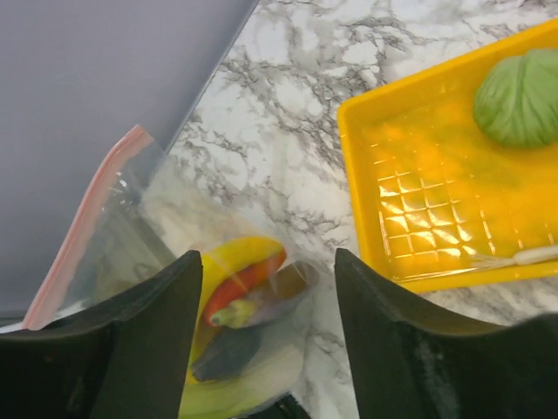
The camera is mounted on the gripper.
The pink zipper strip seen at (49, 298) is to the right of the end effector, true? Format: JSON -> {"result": false}
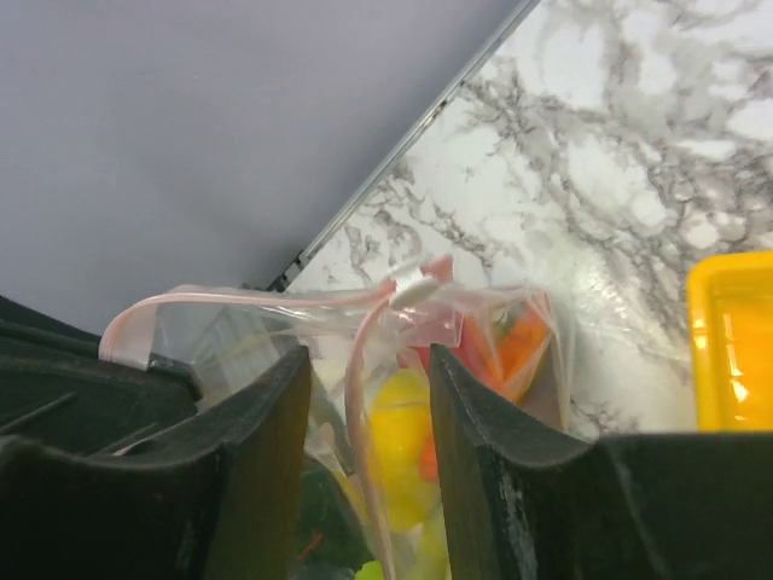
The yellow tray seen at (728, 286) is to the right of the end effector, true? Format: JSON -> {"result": true}
